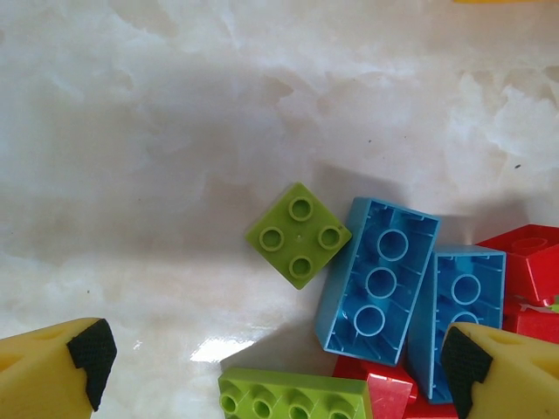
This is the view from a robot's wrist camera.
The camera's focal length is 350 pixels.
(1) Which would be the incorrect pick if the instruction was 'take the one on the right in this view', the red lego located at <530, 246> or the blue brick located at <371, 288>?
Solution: the blue brick
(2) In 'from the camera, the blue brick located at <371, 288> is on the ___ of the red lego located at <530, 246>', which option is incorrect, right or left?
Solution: right
